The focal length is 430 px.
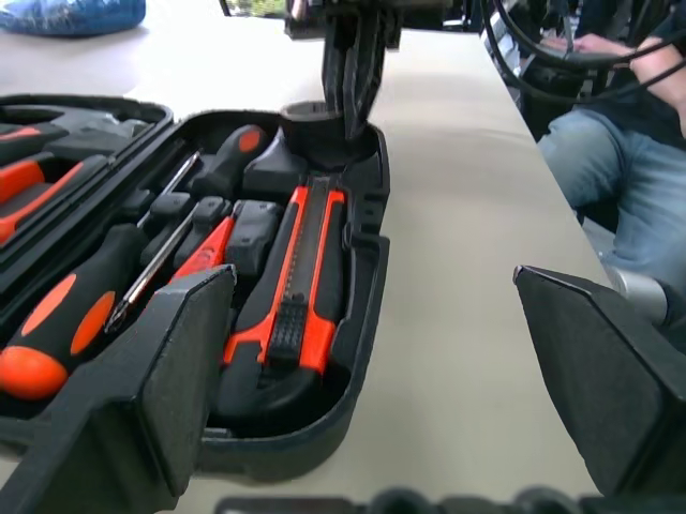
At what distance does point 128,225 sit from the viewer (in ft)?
0.65

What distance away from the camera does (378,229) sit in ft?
0.67

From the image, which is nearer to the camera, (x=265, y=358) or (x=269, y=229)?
(x=265, y=358)

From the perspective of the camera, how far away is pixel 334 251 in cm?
19.6

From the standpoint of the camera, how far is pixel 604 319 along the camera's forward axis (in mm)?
71

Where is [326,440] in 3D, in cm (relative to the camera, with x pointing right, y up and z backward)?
(-0.5, -5.5, -12.8)

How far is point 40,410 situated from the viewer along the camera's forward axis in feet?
0.44

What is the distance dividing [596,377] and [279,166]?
0.21 metres

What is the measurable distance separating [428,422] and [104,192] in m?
0.19

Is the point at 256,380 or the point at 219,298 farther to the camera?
the point at 256,380

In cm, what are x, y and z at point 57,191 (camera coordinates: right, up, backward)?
(-14.4, 3.4, -21.3)

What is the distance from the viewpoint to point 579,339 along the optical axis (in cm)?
7.8

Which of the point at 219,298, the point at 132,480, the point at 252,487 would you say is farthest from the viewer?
the point at 252,487

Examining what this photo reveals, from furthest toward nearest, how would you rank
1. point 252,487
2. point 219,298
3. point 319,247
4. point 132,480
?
point 319,247 → point 252,487 → point 219,298 → point 132,480

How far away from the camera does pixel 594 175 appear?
0.97m

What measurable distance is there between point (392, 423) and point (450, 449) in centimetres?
2.1

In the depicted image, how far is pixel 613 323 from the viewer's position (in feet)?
0.23

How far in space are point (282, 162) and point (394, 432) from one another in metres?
0.17

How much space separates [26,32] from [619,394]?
0.79 meters

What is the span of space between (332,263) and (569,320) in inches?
4.62

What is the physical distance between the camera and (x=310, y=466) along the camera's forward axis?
0.441 ft

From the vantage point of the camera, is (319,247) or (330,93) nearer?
(319,247)

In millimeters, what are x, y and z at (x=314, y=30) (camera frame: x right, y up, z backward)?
(-18, 149, -275)
